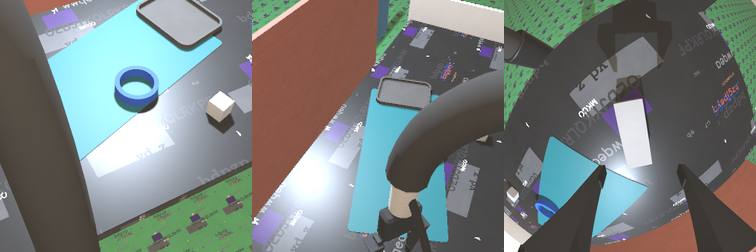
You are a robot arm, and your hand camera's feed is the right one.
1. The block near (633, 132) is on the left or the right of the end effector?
left
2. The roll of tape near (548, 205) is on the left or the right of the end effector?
left
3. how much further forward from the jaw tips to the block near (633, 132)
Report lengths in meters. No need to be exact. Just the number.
0.08
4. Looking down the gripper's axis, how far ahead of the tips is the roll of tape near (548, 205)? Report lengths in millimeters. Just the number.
36
